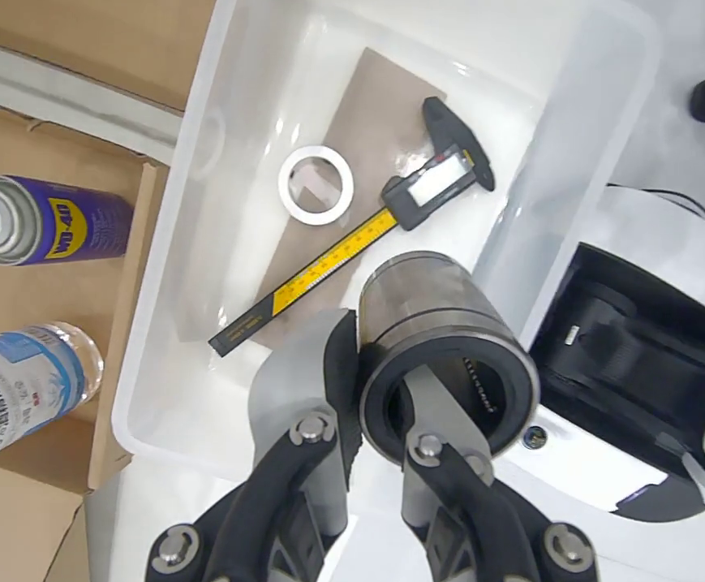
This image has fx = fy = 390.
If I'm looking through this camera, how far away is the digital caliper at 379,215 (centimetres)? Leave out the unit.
27.6
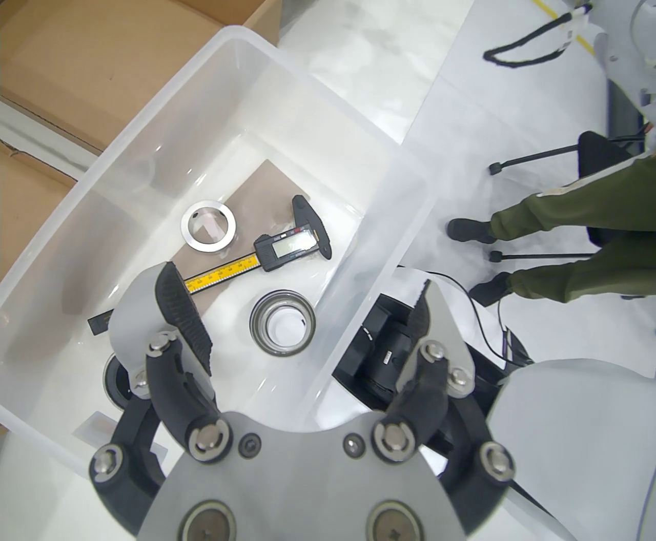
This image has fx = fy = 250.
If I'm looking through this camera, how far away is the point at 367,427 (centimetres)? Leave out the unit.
6.2
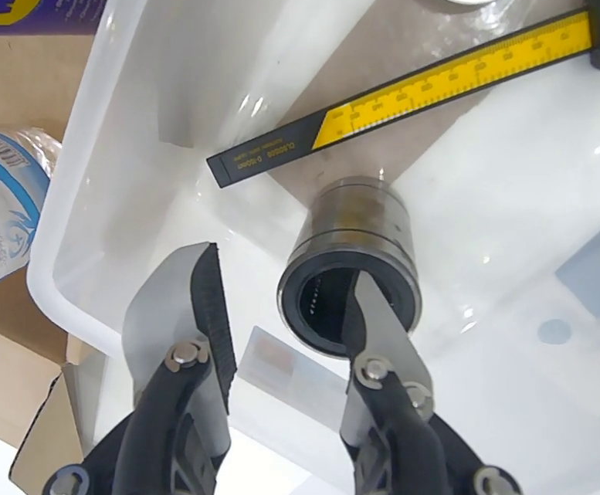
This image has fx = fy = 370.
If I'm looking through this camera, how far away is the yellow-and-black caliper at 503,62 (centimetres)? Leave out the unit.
14.2
